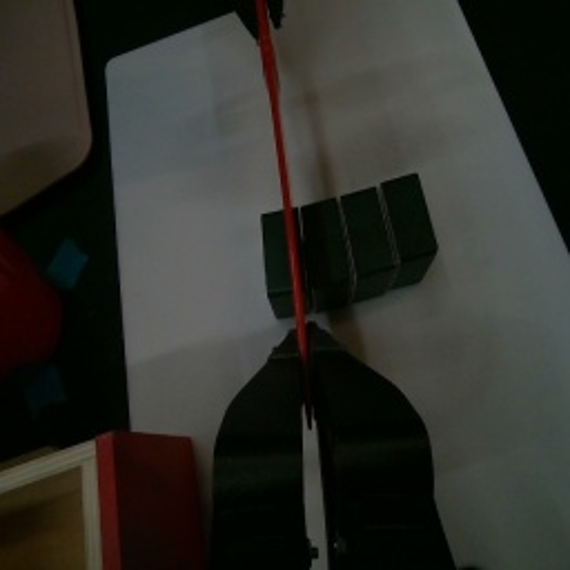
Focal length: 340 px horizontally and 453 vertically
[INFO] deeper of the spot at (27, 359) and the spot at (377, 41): The spot at (377, 41).
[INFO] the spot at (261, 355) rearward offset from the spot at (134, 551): 0.081 meters.
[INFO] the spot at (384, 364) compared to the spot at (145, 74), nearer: The spot at (384, 364).
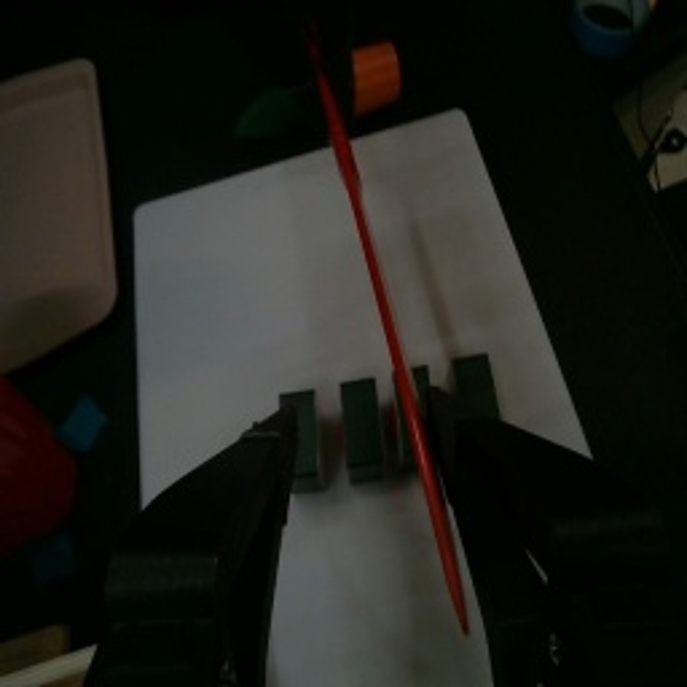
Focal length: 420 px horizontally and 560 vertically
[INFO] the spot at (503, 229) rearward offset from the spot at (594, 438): 0.046 meters.
